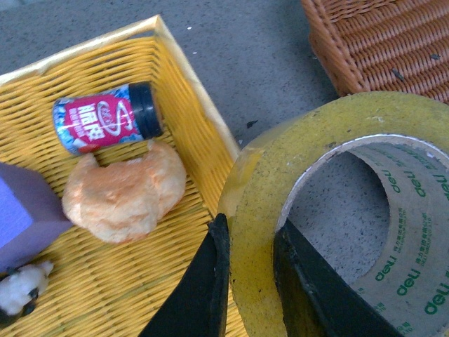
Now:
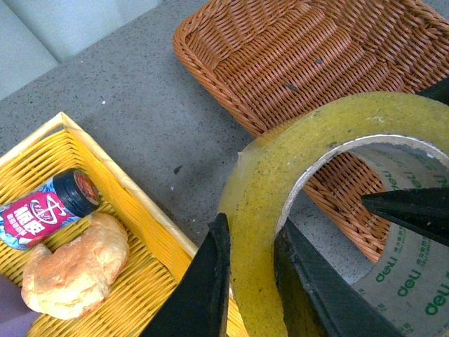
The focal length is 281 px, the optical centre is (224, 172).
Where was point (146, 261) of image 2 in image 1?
[195, 209]
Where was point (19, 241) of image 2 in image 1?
[74, 142]
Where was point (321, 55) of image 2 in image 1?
[439, 51]
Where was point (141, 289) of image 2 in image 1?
[182, 236]
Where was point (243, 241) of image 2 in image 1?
moved
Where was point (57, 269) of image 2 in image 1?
[110, 185]
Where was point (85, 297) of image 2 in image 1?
[133, 223]
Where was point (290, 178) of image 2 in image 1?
moved
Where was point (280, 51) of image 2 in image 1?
[396, 32]
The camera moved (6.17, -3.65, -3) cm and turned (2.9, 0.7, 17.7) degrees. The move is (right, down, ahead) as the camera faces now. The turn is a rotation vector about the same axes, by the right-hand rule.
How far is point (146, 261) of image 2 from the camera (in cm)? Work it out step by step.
Same point in image 1: (195, 209)
Lens distortion: small
Without the rotation = (195, 209) rotated by (-2.9, -0.7, -17.7) degrees = (206, 231)
Disparity in x = 206 − 146 = 60 px
Pixels from centre = 206 − 224 = -18 px
Depth = (focal length × move right − pixels from centre × move ahead) ÷ disparity = (281 × 6.17 − (-18) × (-3)) ÷ 60 = (1733.77 − 54) ÷ 60 = 1679.77 ÷ 60 = 28.0 cm
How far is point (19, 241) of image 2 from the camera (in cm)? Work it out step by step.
Same point in image 1: (74, 142)
Lens distortion: small
Without the rotation = (74, 142) rotated by (-2.9, -0.7, -17.7) degrees = (70, 204)
Disparity in x = 70 − 19 = 51 px
Pixels from centre = 70 − 224 = -154 px
Depth = (focal length × move right − pixels from centre × move ahead) ÷ disparity = (281 × 6.17 − (-154) × (-3)) ÷ 51 = (1733.77 − 462) ÷ 51 = 1271.77 ÷ 51 = 24.9 cm
